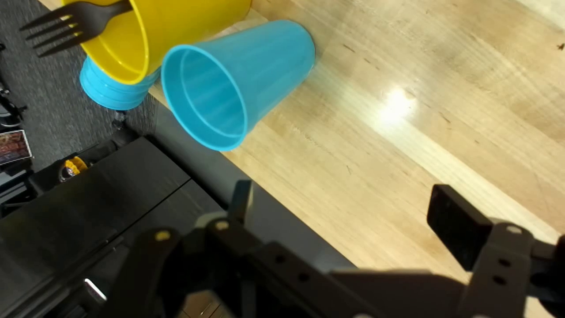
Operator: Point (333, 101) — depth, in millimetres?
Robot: 300 millimetres
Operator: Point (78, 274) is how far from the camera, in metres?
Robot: 1.689 metres
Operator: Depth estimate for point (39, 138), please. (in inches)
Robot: 147.4 inches
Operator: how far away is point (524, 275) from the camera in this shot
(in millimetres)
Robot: 86 millimetres
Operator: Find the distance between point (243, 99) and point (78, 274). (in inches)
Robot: 76.1 inches
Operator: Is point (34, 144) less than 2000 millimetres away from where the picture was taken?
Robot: no
